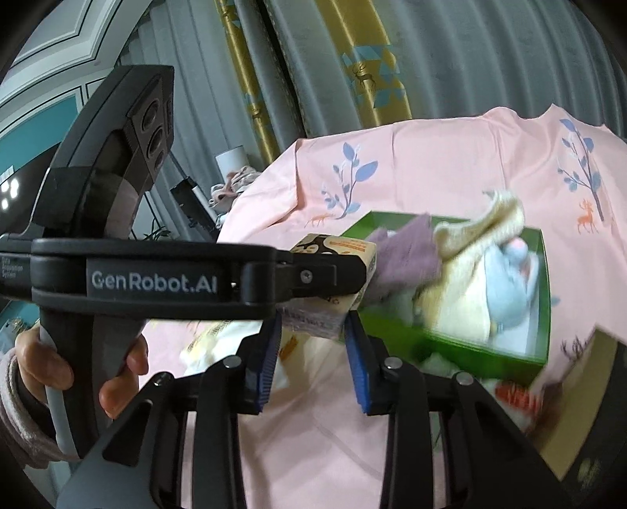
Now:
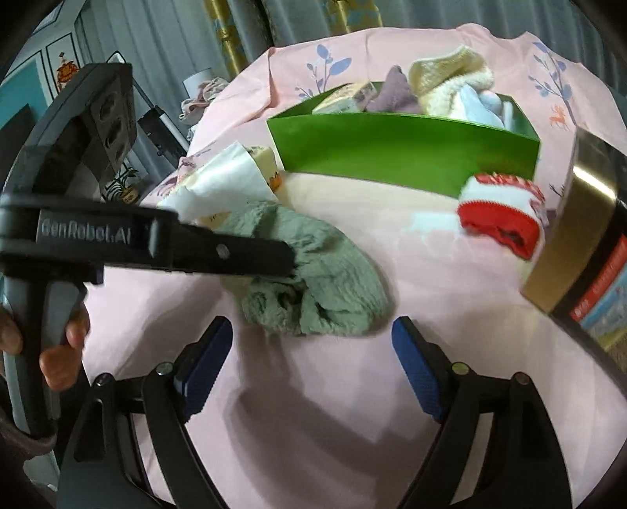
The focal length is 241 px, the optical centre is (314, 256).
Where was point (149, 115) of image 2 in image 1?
[181, 186]
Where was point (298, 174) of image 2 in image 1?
[314, 333]
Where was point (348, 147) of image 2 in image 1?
hidden
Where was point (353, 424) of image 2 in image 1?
out of view
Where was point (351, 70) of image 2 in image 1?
[377, 175]
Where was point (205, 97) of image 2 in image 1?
[233, 188]
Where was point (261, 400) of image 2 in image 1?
out of view
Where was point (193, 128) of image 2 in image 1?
[222, 218]
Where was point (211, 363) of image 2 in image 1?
on the gripper
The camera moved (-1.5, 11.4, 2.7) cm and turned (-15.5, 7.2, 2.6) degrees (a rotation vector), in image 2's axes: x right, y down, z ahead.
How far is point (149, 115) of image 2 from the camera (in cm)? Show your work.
In image 1: (181, 186)
Lens distortion: too large to triangulate
Depth by eye ~ 89.4 cm
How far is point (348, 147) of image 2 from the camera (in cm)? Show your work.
In image 1: hidden, so can't triangulate
Depth by eye ~ 20.9 cm
